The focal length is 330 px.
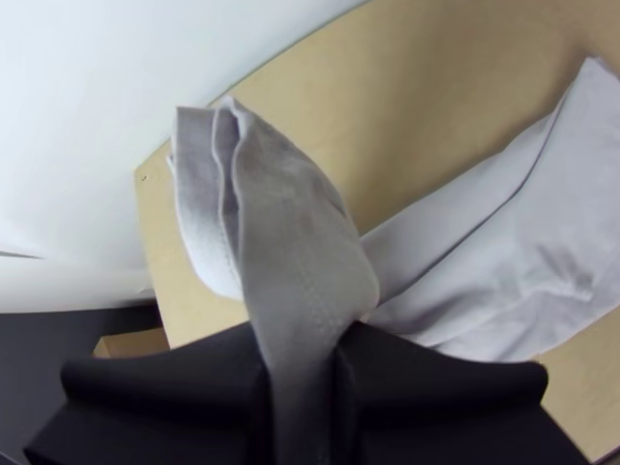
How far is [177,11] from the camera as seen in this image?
0.258 meters

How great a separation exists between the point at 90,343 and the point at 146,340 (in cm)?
32.3

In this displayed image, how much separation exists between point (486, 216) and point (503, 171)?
0.041 m

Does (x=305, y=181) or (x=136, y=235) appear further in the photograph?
(x=136, y=235)

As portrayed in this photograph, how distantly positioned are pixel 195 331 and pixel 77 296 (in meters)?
0.854

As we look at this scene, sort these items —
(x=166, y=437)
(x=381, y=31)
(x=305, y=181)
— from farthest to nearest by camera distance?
1. (x=381, y=31)
2. (x=305, y=181)
3. (x=166, y=437)

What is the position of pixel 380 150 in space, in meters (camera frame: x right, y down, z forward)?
(0.065, -0.076, 0.295)

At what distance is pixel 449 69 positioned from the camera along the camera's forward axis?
0.268 m

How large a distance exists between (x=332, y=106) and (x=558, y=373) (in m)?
0.333

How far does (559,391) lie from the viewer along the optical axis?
7.93 inches

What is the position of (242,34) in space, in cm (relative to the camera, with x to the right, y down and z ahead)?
(-7.6, -22.6, 32.3)

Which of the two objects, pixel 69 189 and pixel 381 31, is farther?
pixel 69 189

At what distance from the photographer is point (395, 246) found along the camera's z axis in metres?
0.252

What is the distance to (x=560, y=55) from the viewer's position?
215 millimetres

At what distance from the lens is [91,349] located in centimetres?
107.9

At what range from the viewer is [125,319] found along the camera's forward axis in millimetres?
1267

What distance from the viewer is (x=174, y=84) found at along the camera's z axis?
35.3 centimetres

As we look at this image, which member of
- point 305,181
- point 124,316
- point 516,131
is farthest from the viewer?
point 124,316

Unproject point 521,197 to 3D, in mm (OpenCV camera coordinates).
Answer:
(171, -27, 228)

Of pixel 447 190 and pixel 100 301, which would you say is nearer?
pixel 447 190

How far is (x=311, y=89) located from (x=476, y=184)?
19.7 centimetres

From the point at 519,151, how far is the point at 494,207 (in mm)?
54

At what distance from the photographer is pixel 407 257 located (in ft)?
0.827
